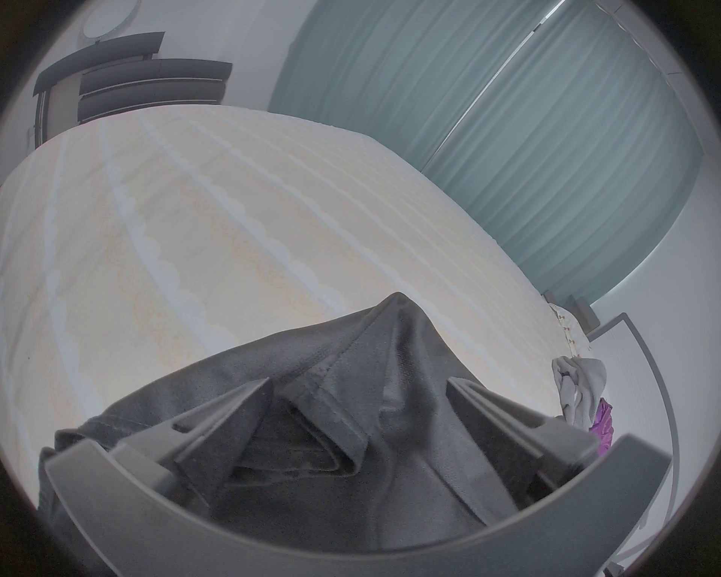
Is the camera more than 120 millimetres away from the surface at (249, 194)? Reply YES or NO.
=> YES
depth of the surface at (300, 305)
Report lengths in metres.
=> Close to 0.125 metres.
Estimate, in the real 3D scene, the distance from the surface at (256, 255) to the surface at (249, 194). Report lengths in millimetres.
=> Roughly 82 millimetres in a straight line.
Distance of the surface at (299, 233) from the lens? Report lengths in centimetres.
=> It's 16.4 centimetres away.
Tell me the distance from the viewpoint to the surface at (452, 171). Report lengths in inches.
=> It's roughly 43.2 inches from the lens.
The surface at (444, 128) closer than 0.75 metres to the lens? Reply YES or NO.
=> NO
